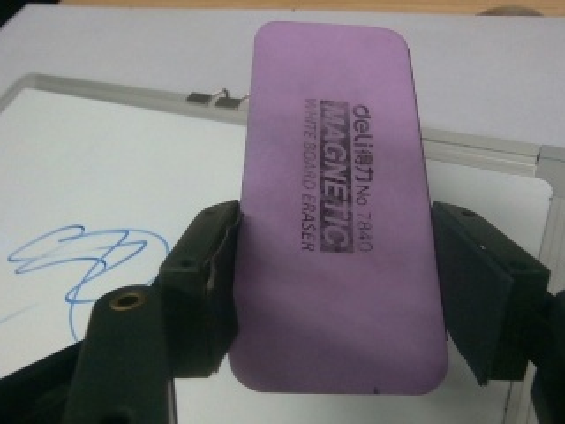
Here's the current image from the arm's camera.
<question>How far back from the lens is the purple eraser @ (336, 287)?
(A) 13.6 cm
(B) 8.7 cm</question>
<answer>B</answer>
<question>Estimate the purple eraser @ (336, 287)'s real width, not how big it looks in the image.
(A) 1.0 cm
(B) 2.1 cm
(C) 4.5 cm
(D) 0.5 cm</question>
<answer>C</answer>
